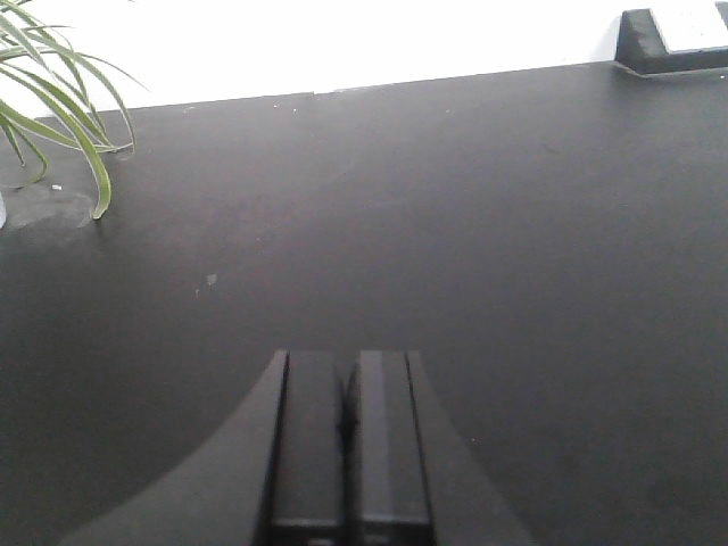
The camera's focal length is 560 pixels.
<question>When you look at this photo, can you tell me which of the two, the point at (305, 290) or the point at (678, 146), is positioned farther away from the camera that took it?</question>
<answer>point at (678, 146)</answer>
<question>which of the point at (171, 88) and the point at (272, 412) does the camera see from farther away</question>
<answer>point at (171, 88)</answer>
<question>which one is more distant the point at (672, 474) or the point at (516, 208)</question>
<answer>point at (516, 208)</answer>
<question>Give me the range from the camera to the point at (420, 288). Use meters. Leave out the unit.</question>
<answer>0.384</answer>
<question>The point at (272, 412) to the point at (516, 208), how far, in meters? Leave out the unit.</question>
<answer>0.405</answer>
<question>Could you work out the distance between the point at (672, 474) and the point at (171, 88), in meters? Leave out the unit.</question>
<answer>0.780</answer>
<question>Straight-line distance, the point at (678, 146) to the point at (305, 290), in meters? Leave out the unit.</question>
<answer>0.390</answer>
